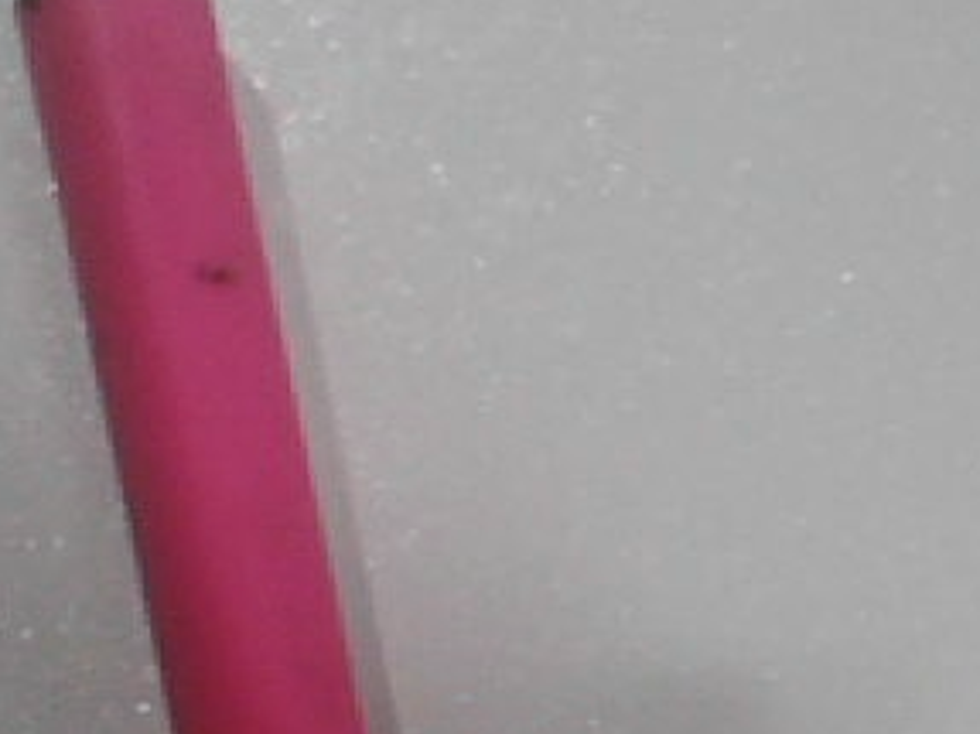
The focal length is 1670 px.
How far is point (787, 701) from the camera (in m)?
0.149
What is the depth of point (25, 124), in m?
0.148
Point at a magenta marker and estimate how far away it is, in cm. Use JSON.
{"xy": [121, 22], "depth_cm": 13.1}
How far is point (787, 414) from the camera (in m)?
0.150
